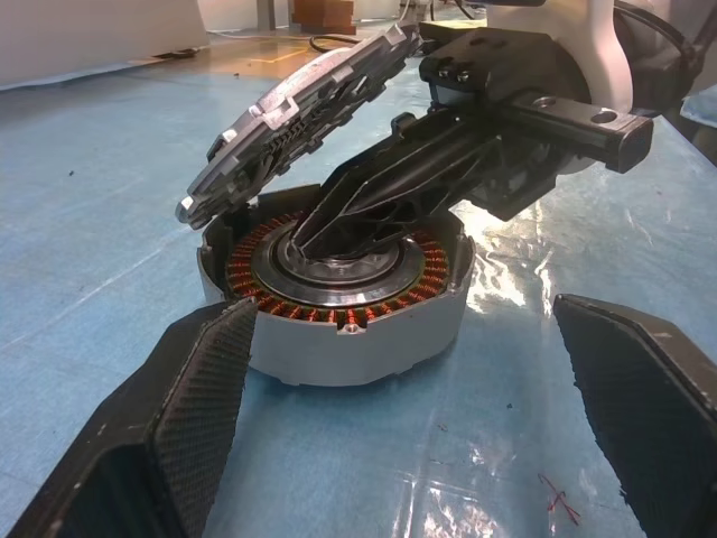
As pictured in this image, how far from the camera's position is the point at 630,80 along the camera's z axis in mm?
140

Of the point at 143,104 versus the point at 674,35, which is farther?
the point at 143,104

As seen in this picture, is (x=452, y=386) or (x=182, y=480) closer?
(x=182, y=480)

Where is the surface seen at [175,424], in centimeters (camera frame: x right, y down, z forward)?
(-2.6, 2.2, 6.2)

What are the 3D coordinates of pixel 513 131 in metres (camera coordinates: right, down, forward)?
(0.046, -0.042, 0.132)

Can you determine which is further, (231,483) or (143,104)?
(143,104)

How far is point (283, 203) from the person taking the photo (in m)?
0.169

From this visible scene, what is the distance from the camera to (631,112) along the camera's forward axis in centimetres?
15.6

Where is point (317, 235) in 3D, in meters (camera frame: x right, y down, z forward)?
(-0.013, -0.011, 0.136)

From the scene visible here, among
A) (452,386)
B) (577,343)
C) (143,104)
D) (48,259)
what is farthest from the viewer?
(143,104)

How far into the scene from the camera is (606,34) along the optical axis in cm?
13.4

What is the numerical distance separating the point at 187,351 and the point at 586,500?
105 millimetres

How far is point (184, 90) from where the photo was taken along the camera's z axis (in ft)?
1.690

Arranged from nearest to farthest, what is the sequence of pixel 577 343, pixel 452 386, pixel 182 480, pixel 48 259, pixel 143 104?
pixel 182 480
pixel 577 343
pixel 452 386
pixel 48 259
pixel 143 104

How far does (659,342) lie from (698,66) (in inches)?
5.20

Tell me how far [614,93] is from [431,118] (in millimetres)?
58

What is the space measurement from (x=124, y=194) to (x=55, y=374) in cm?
15.3

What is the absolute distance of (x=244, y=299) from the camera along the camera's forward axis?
9.5 centimetres

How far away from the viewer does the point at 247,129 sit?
106mm

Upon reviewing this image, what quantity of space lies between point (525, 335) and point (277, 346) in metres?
0.096

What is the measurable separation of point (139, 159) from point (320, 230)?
0.247 m

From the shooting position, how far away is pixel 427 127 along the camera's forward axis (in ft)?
0.469

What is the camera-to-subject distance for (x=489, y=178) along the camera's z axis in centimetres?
14.3
